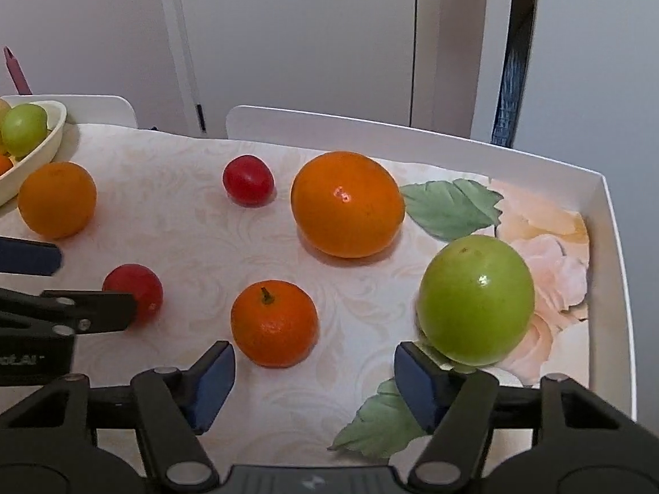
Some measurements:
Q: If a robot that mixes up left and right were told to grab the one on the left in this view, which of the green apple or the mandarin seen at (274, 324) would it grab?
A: the green apple
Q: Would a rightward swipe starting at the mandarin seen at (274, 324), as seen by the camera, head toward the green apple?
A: yes
